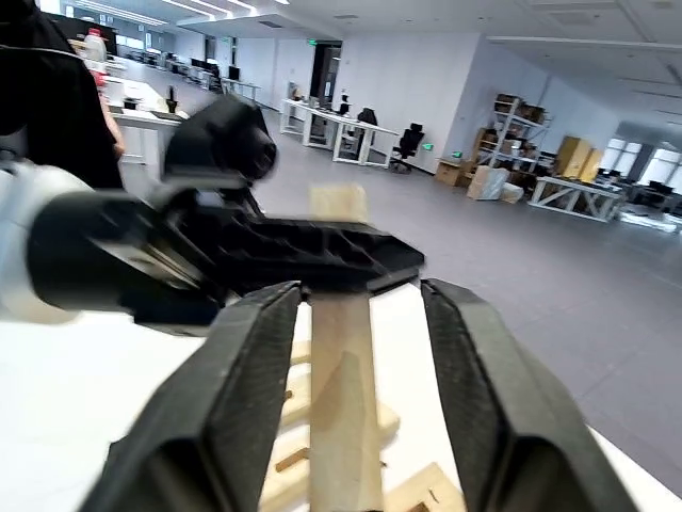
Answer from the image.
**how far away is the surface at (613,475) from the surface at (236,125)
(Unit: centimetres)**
About 16.7 centimetres

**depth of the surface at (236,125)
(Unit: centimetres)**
About 14.6 centimetres

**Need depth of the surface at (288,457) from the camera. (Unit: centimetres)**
About 26.5 centimetres

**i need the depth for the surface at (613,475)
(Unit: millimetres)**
About 53 millimetres

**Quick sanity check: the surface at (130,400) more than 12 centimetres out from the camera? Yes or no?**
Yes

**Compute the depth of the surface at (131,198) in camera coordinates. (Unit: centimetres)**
About 11.5 centimetres

